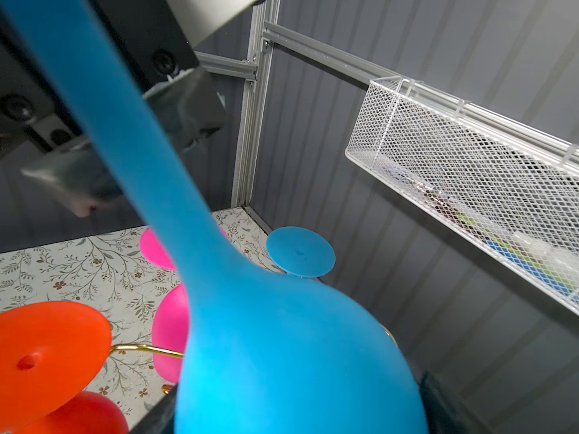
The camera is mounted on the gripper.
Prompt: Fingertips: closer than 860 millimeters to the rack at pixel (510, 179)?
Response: yes

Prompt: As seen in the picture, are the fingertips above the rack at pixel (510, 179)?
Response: no

